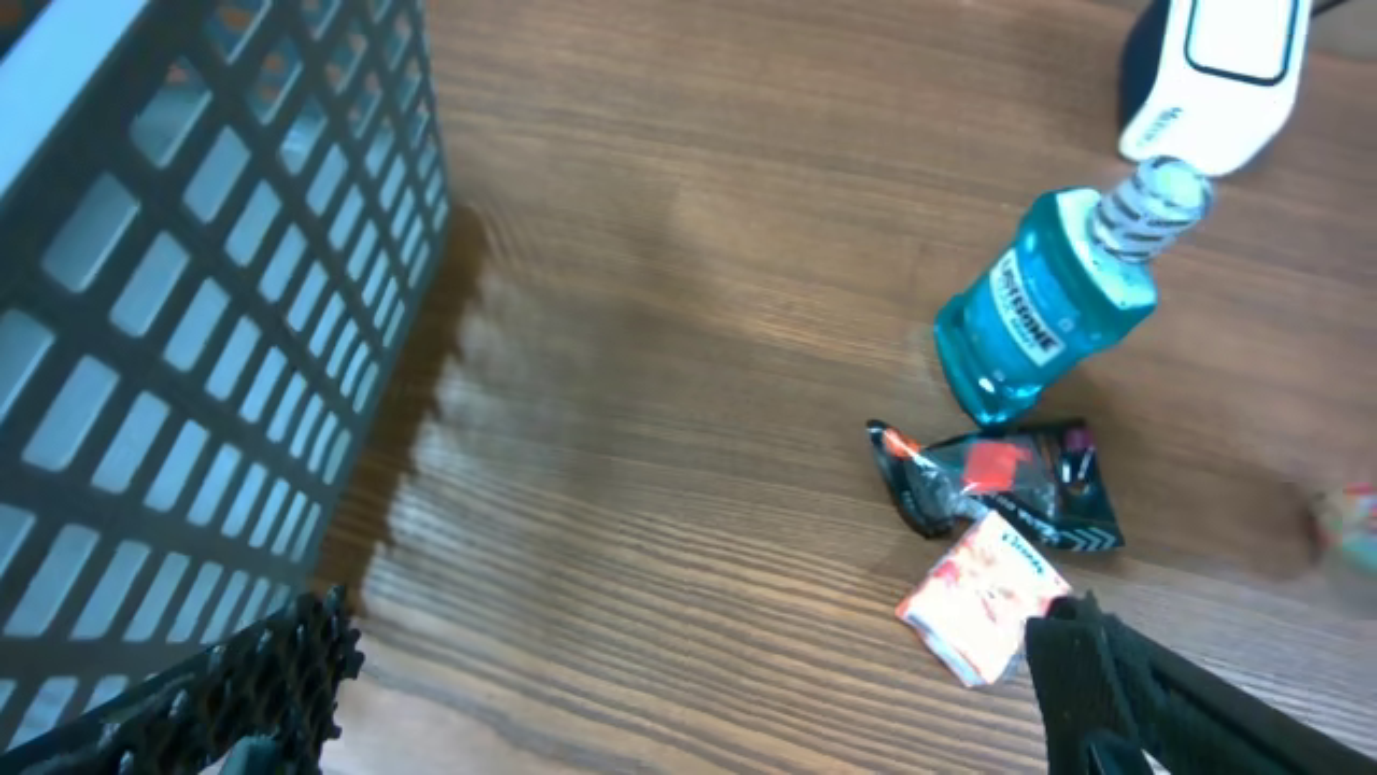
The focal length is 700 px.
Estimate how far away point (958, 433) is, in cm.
41.1
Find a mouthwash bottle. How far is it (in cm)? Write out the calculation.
Position in the image: (1063, 293)
Edges: (1018, 227), (1124, 334)
Size in pixels = sqrt((1124 - 1018)**2 + (334 - 227)**2) = 151 px
Actual size ~ 6.8 cm
Distance = focal length * actual size / size in pixels = 700 * 6.8 / 151 = 31.5 cm
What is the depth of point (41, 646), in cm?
17.5
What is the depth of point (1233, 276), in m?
0.474
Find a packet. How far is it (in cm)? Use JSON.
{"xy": [1020, 472], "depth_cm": 37.8}
